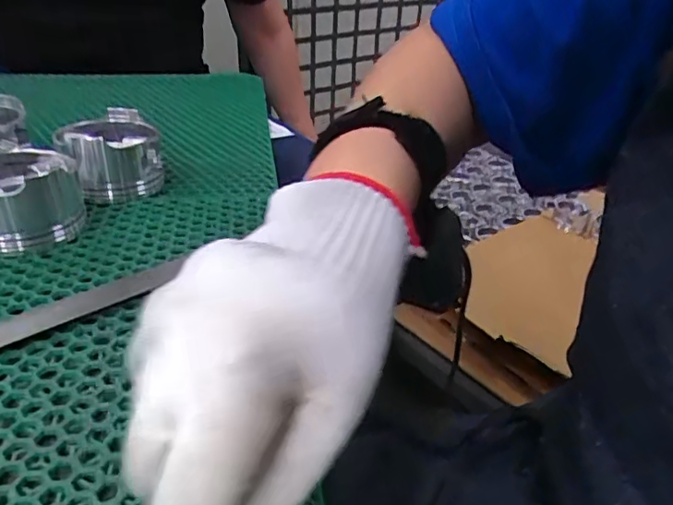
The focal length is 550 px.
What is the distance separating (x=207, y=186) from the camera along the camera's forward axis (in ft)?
1.555

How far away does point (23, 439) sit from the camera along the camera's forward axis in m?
0.248

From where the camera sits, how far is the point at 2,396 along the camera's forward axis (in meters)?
0.265

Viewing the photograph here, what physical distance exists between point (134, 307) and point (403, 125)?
18.9cm

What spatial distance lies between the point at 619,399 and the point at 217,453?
0.538 feet

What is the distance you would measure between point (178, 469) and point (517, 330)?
1.997 feet

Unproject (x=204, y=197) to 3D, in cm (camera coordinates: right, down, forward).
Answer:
(-10.7, -4.5, 45.2)

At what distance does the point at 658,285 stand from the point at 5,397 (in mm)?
285

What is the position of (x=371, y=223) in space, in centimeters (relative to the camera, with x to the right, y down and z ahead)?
(1.3, -1.1, 20.4)

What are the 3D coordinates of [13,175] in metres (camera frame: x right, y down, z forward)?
(-0.227, -0.054, 0.395)

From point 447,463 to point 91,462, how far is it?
0.279 m

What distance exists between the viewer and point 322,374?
0.162 metres

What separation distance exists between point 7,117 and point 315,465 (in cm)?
45.6

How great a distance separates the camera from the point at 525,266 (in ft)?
2.171

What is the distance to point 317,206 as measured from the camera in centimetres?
20.6

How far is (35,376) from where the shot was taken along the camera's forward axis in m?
0.278

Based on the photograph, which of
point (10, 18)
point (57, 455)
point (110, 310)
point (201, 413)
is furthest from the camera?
point (10, 18)

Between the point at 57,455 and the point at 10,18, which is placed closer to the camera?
the point at 57,455

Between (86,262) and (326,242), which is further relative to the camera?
(86,262)

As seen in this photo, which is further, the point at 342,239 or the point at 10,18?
the point at 10,18

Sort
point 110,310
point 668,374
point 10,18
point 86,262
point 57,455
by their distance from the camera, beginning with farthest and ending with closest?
point 10,18
point 86,262
point 110,310
point 57,455
point 668,374

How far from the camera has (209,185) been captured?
47.9cm

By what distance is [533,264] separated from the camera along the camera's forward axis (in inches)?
26.13
